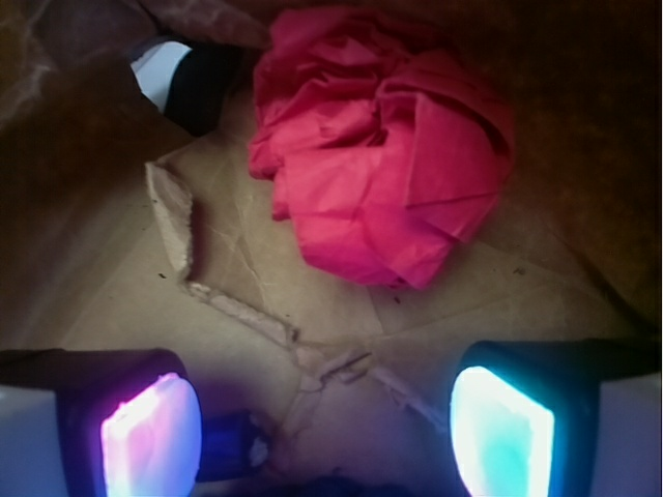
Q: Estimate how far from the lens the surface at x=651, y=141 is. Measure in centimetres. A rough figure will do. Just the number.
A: 7
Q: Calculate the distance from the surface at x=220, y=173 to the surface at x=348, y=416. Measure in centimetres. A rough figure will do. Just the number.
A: 7
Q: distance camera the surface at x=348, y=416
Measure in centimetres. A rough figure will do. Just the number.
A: 8
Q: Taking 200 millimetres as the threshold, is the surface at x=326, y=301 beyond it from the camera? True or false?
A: false
